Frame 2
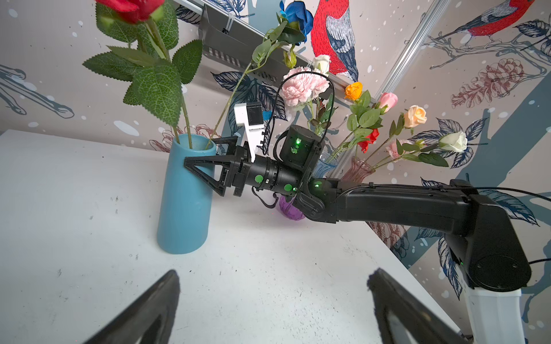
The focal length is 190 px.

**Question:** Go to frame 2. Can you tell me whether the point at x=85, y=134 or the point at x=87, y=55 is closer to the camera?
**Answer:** point at x=87, y=55

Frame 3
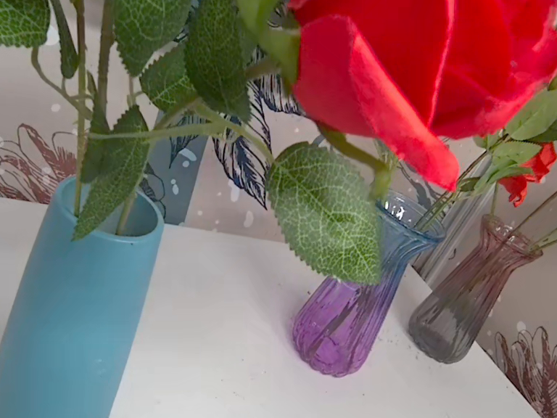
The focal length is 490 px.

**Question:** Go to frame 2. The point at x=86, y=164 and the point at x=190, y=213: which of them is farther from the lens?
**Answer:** point at x=86, y=164

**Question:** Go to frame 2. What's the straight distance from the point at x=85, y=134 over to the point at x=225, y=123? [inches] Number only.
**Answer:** 15.5

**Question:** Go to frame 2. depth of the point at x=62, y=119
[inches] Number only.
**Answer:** 20.0

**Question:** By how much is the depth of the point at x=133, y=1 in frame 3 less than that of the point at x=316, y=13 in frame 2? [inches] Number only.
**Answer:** 17.5

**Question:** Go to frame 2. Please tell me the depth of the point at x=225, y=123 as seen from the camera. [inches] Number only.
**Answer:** 27.8

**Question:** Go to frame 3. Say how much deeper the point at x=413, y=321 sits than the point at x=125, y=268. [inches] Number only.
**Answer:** 19.3

